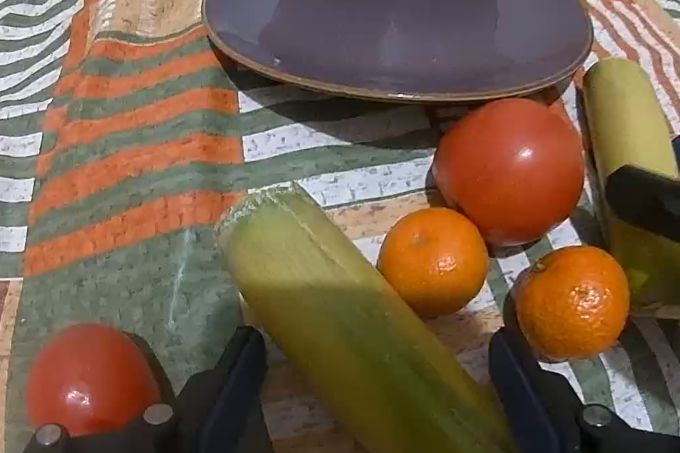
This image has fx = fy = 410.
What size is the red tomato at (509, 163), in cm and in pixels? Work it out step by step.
True size ≈ 4.5 cm
Endpoints: (471, 112), (556, 225)
Size in the image = √((556 − 471)² + (225 − 112)²) = 141 px
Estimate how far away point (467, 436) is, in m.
0.087
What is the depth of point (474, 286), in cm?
12.1
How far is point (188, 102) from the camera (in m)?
0.149
